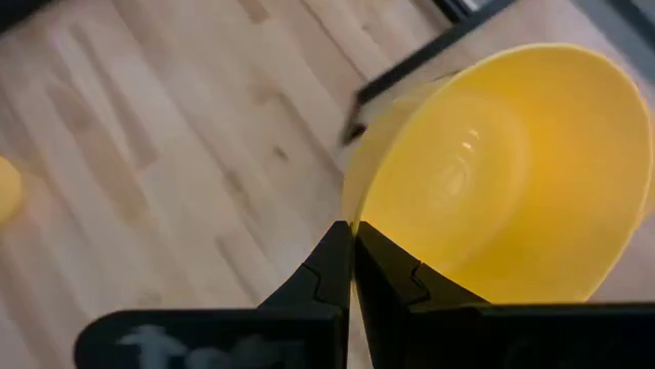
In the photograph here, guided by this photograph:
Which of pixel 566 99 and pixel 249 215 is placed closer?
pixel 566 99

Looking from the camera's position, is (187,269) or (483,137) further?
(187,269)

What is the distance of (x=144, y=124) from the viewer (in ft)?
1.42

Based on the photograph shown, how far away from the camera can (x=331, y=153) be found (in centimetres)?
41.5

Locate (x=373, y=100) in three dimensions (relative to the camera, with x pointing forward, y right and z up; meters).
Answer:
(0.239, 0.033, 0.060)

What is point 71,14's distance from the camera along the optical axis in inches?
18.07

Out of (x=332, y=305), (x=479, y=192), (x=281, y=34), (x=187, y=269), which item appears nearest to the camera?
(x=332, y=305)

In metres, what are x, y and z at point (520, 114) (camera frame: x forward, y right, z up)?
(0.147, 0.086, 0.031)

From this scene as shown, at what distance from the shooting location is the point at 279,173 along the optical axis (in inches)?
16.32

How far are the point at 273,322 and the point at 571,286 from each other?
15.8 centimetres

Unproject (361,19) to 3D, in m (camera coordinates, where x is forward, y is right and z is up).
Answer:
(0.439, 0.046, 0.218)

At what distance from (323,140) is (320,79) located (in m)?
0.08

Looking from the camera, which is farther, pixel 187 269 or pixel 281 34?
pixel 281 34

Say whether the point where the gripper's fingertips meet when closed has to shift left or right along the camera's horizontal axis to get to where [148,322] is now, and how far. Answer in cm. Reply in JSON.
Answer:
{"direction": "left", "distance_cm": 2.9}

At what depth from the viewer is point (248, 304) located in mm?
394

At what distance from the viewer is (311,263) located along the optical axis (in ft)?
0.25

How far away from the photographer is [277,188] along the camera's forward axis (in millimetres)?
412

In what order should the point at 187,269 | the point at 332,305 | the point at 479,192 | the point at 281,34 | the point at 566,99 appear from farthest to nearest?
the point at 281,34 > the point at 187,269 > the point at 479,192 > the point at 566,99 > the point at 332,305

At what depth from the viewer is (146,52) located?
1.463ft

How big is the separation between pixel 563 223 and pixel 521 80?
0.227ft

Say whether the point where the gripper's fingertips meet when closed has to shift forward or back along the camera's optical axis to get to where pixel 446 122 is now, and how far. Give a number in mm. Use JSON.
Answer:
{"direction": "forward", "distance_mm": 34}

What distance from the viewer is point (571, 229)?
0.489 ft

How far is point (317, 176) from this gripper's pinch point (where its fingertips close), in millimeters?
305

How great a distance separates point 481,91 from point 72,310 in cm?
49.5

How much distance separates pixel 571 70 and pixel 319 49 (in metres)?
0.36

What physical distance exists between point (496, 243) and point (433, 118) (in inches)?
2.84

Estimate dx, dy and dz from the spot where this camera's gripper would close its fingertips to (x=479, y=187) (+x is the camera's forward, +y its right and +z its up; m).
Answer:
(0.049, 0.062, 0.018)
